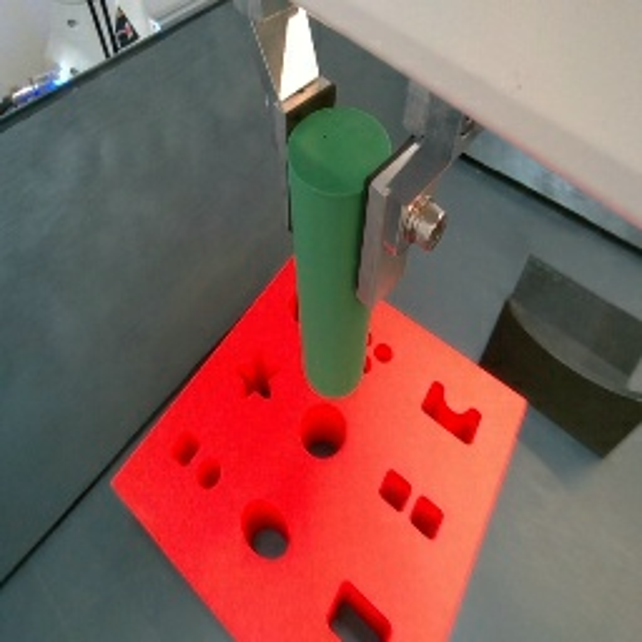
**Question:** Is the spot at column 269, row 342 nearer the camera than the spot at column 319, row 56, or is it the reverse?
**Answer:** spot at column 269, row 342

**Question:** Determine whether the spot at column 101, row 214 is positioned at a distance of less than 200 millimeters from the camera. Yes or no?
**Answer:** no

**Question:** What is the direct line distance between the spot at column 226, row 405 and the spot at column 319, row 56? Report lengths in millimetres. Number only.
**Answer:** 334

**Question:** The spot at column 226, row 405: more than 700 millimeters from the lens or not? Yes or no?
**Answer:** no

